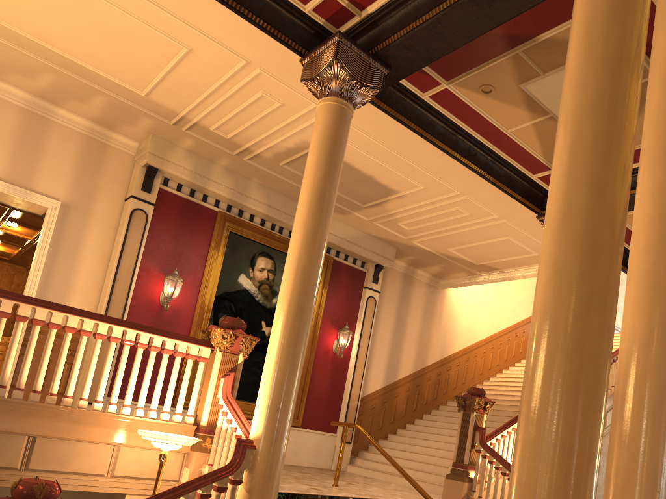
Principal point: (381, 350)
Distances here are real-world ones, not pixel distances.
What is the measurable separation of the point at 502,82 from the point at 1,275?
11626mm

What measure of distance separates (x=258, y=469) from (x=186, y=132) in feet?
19.6

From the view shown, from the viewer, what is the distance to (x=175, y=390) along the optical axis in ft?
30.7

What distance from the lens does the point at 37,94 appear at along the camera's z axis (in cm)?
813

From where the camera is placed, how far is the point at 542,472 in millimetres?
2246

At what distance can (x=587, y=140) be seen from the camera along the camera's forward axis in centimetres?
246

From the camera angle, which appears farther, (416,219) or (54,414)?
(416,219)

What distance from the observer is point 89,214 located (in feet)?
28.6

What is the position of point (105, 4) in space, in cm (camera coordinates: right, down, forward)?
(-296, -369, 604)

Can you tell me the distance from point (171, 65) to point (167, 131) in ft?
6.14

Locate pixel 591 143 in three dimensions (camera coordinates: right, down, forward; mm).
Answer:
(916, -898, 2453)

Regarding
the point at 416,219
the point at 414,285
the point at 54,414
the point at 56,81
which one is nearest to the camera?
the point at 54,414

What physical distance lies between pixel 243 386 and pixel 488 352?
7288mm

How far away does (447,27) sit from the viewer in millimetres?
4992

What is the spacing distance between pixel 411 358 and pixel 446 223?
385cm

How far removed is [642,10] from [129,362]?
27.2ft

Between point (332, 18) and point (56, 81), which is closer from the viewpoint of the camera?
point (332, 18)

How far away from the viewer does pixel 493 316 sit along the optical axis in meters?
15.2

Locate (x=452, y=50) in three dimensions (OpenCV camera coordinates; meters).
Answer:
(0.66, -2.79, 5.26)

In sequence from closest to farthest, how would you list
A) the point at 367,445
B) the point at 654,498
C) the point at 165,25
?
the point at 654,498 < the point at 165,25 < the point at 367,445

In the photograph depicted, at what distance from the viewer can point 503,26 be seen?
529 cm

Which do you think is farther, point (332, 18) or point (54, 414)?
point (332, 18)

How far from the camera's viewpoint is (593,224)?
238 cm
